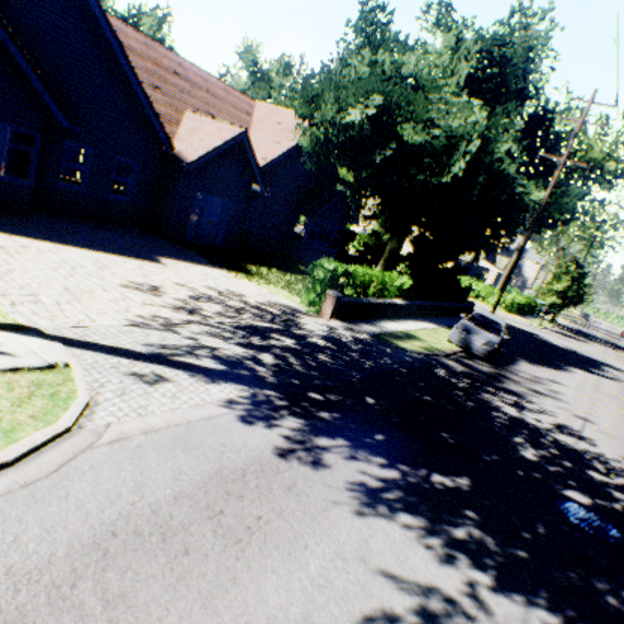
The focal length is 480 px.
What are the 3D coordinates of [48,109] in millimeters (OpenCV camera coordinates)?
(-8159, -6210, 16072)

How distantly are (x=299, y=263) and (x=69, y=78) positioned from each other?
45.8 feet

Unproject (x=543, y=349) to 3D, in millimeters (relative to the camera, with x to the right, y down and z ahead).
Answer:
(14656, 2470, 29733)

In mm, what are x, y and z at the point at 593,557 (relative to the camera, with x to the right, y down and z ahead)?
(4403, 3839, 7000)

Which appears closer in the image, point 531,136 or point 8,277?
point 8,277

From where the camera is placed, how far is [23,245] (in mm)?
12971

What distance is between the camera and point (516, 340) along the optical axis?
29443mm

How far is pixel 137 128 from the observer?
1979 centimetres

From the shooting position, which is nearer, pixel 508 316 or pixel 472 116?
pixel 472 116

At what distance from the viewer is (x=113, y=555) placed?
14.0ft

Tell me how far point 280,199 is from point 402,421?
20.6m

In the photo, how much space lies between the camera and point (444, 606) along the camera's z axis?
4923 mm

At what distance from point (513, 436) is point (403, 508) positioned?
19.5 ft

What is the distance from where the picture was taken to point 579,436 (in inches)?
523

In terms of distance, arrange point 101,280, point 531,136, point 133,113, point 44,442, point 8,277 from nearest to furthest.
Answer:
point 44,442
point 8,277
point 101,280
point 133,113
point 531,136

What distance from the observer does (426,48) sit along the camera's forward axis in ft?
76.1

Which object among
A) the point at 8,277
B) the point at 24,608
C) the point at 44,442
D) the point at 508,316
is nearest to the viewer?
the point at 24,608

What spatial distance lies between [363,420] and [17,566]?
6334 mm

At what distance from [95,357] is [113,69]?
1422 centimetres

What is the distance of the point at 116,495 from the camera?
5.03 meters

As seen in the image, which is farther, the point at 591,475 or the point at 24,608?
the point at 591,475

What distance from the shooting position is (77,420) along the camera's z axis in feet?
19.9

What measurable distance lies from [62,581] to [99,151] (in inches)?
709
